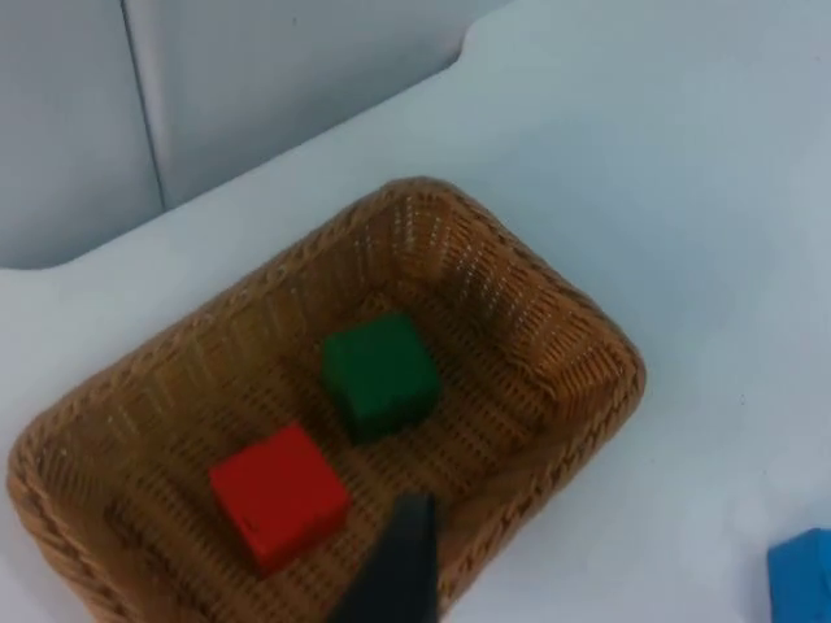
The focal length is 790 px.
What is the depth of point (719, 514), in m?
0.47
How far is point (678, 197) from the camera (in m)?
0.60
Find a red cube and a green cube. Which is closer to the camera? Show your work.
Red cube: pixel (279, 493), depth ≈ 37.4 cm
Green cube: pixel (379, 374), depth ≈ 41.5 cm
Comparison: 37.4 < 41.5
Closer to the camera: red cube
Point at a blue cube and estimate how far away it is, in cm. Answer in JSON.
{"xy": [801, 574], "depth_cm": 42.9}
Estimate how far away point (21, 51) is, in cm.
40.1
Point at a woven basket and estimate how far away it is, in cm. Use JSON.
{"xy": [571, 340], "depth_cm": 46.2}
